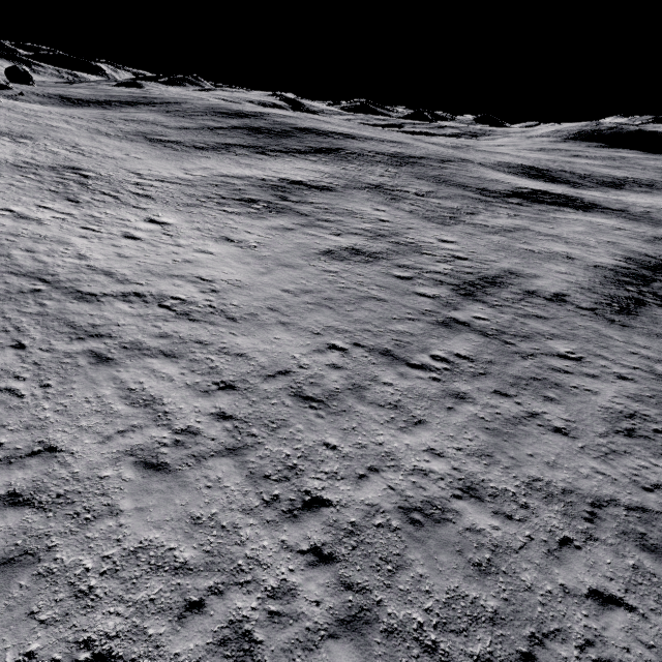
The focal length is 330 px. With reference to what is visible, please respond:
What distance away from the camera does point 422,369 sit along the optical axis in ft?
39.5

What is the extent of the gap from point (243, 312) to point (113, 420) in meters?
6.14

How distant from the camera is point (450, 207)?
1304 inches

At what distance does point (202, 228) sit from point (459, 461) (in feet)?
62.4

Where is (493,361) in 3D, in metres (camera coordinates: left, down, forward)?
(-6.45, 1.21, 13.11)

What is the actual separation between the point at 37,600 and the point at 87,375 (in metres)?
5.23

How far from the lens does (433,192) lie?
37406 millimetres

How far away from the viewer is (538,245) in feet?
84.5

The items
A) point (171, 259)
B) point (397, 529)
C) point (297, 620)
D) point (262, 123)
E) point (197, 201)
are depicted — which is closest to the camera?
point (297, 620)

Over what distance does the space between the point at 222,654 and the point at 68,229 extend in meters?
19.1

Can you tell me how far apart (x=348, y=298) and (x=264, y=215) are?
1268 centimetres

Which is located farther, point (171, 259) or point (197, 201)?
point (197, 201)

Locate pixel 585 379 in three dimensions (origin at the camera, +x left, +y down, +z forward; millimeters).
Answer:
(-9948, 1877, 12914)

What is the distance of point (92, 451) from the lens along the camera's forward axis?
23.8 feet

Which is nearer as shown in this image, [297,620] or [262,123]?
[297,620]

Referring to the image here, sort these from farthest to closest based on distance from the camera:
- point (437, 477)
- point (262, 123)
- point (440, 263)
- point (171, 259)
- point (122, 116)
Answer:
point (262, 123) → point (122, 116) → point (440, 263) → point (171, 259) → point (437, 477)

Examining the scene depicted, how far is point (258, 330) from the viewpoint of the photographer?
12.3m

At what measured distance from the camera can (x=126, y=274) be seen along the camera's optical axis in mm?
13945

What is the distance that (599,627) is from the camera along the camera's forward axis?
636 cm

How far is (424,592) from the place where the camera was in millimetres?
6336

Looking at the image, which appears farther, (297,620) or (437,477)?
(437,477)

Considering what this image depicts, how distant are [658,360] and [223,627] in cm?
1910

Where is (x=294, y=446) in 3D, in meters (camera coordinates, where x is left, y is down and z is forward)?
(0.94, 2.95, 8.45)
